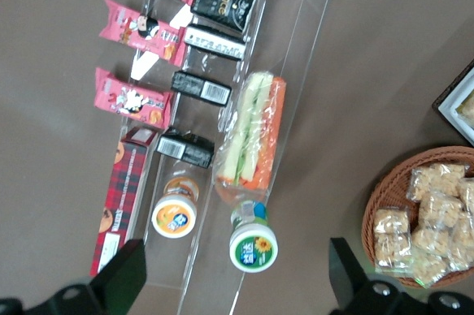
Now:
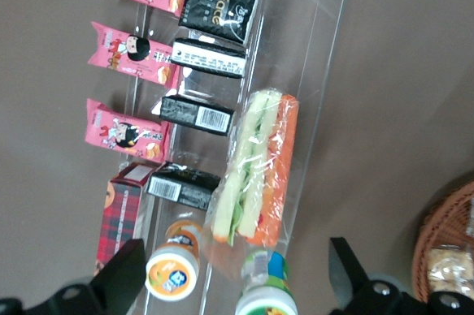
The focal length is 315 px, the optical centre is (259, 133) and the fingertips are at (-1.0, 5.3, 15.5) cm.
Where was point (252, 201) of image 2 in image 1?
[251, 156]
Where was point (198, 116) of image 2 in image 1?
[203, 90]
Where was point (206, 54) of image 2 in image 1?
[213, 39]
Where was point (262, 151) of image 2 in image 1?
[258, 119]
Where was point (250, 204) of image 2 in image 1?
[249, 158]
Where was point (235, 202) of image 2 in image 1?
[239, 156]
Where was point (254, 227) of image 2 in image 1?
[252, 174]
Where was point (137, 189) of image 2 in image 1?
[144, 148]
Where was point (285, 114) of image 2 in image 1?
[276, 92]
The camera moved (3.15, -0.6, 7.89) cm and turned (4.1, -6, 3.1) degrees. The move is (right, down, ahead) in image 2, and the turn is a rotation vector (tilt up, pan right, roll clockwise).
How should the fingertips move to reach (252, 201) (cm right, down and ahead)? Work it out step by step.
Same point in image 1: (251, 156)
Lens distortion: small
Corrected for the turn = (251, 156) rotated by (-4.1, 6, -3.1) degrees = (286, 178)
Parallax in x = 286 - 252 = 34 px
Pixels from centre = 286 - 259 = 27 px
Depth = (focal length * move right - pixels from centre * move ahead) / parallax = (315 * 3.15 - 27 * 7.89) / 34 = (992.25 - 213.03) / 34 = 779.22 / 34 = 22.9 cm
Right of the camera = (x - centre x) * depth / focal length = (252 - 259) * 22.9 / 315 = -0.5 cm
Down from the camera = (y - centre y) * depth / focal length = (201 - 133) * 22.9 / 315 = 4.9 cm
From the fingertips = (right, down, depth) - fingertips = (-0.5, 4.9, 22.9) - (-1.0, 5.3, 15.5) = (0.5, -0.4, 7.4) cm
Between the fingers? no
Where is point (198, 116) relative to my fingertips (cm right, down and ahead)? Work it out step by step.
Same point in image 1: (203, 90)
Lens distortion: small
Corrected for the turn = (203, 90) rotated by (-4.1, 6, -3.1) degrees = (235, 115)
Parallax in x = 235 - 198 = 37 px
Pixels from centre = 235 - 259 = -24 px
Depth = (focal length * move right - pixels from centre * move ahead) / parallax = (315 * 3.15 - (-24) * 7.89) / 37 = (992.25 - (-189.36)) / 37 = 1181.61 / 37 = 31.9 cm
Right of the camera = (x - centre x) * depth / focal length = (198 - 259) * 31.9 / 315 = -6.2 cm
Down from the camera = (y - centre y) * depth / focal length = (116 - 133) * 31.9 / 315 = -1.7 cm
From the fingertips = (right, down, depth) - fingertips = (-6.2, -1.7, 31.9) - (-1.0, 5.3, 15.5) = (-5.2, -7.0, 16.4) cm
Between the fingers? no
